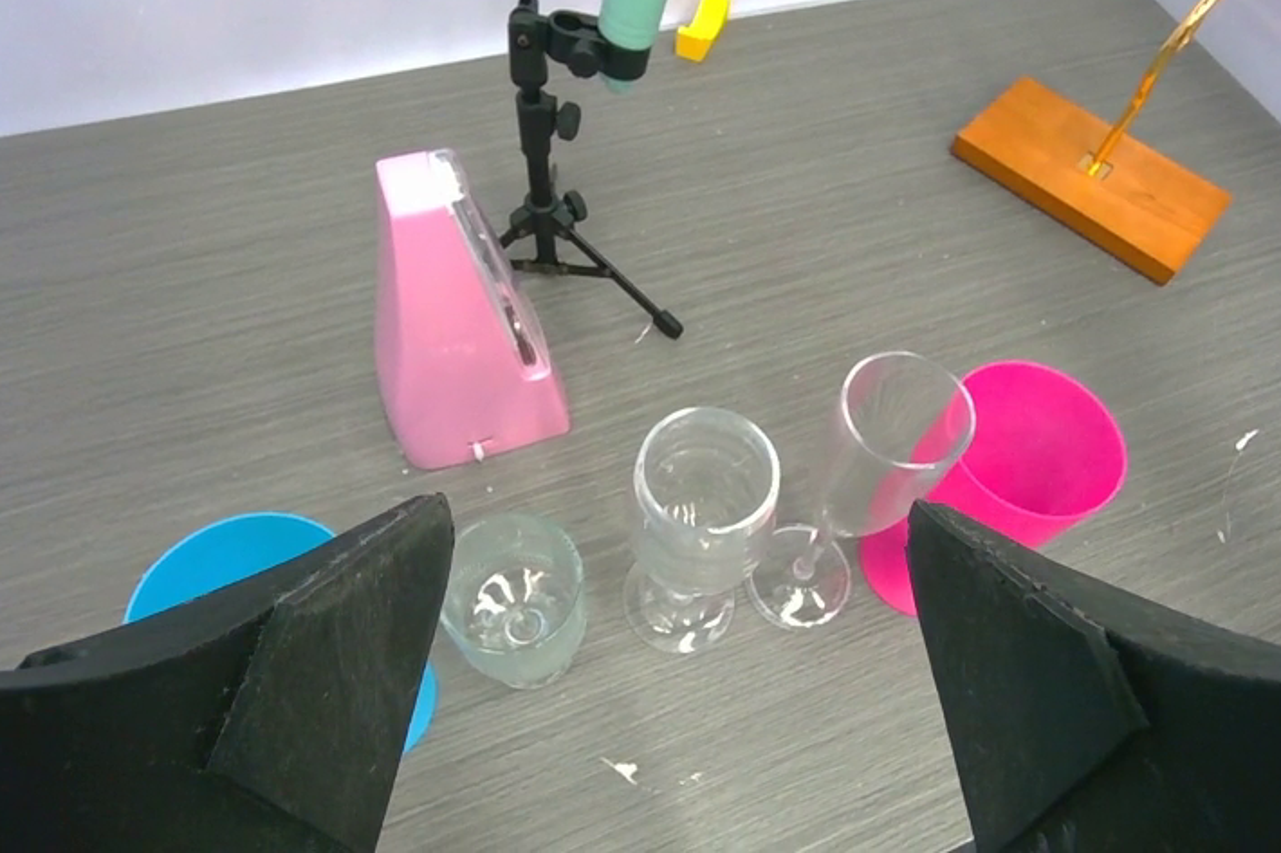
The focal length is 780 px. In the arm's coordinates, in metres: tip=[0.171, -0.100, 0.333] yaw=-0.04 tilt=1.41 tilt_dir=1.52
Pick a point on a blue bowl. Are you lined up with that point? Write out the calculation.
Blue bowl: pixel (248, 541)
Spot straight below the gripper: (632, 756)
Offset right in the picture ≈ -0.162 m
Offset up in the picture ≈ 0.059 m
Picture right, in the arm's axes = (cos(yaw), sin(yaw)) = (cos(-0.04), sin(-0.04)) = (0.999, -0.040)
Picture up, in the arm's axes = (-sin(yaw), cos(yaw)) = (0.040, 0.999)
Move = offset right · picture right + offset up · picture up = -0.162 · (0.999, -0.040) + 0.059 · (0.040, 0.999) = (-0.159, 0.065) m
Goal = tip + move = (0.171, -0.100) + (-0.159, 0.065) = (0.012, -0.035) m
Length of the move = √((-0.159)² + 0.065²) = 0.172 m
Lined up (within 0.02 m)? 0.172 ≥ 0.02, so no
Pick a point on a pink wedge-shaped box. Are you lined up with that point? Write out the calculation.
Pink wedge-shaped box: pixel (470, 385)
Spot straight below the gripper: (632, 756)
Offset right in the picture ≈ -0.102 m
Offset up in the picture ≈ 0.186 m
Picture right, in the arm's axes = (cos(yaw), sin(yaw)) = (cos(-0.04), sin(-0.04)) = (0.999, -0.040)
Picture up, in the arm's axes = (-sin(yaw), cos(yaw)) = (0.040, 0.999)
Move = offset right · picture right + offset up · picture up = -0.102 · (0.999, -0.040) + 0.186 · (0.040, 0.999) = (-0.094, 0.190) m
Goal = tip + move = (0.171, -0.100) + (-0.094, 0.190) = (0.077, 0.090) m
Length of the move = √((-0.094)² + 0.190²) = 0.212 m
Lined up (within 0.02 m)? 0.212 ≥ 0.02, so no
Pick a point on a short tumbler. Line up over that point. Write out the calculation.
Short tumbler: pixel (513, 610)
Spot straight below the gripper: (632, 756)
Offset right in the picture ≈ -0.064 m
Offset up in the picture ≈ 0.060 m
Picture right, in the arm's axes = (cos(yaw), sin(yaw)) = (cos(-0.04), sin(-0.04)) = (0.999, -0.040)
Picture up, in the arm's axes = (-sin(yaw), cos(yaw)) = (0.040, 0.999)
Move = offset right · picture right + offset up · picture up = -0.064 · (0.999, -0.040) + 0.060 · (0.040, 0.999) = (-0.062, 0.062) m
Goal = tip + move = (0.171, -0.100) + (-0.062, 0.062) = (0.109, -0.038) m
Length of the move = √((-0.062)² + 0.062²) = 0.088 m
Lined up to begin with (within 0.02 m)? 0.088 ≥ 0.02, so no
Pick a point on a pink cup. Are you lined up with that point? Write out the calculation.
Pink cup: pixel (1038, 473)
Spot straight below the gripper: (632, 756)
Offset right in the picture ≈ 0.202 m
Offset up in the picture ≈ 0.122 m
Picture right, in the arm's axes = (cos(yaw), sin(yaw)) = (cos(-0.04), sin(-0.04)) = (0.999, -0.040)
Picture up, in the arm's axes = (-sin(yaw), cos(yaw)) = (0.040, 0.999)
Move = offset right · picture right + offset up · picture up = 0.202 · (0.999, -0.040) + 0.122 · (0.040, 0.999) = (0.207, 0.114) m
Goal = tip + move = (0.171, -0.100) + (0.207, 0.114) = (0.378, 0.014) m
Length of the move = √(0.207² + 0.114²) = 0.236 m
Lined up (within 0.02 m)? 0.236 ≥ 0.02, so no
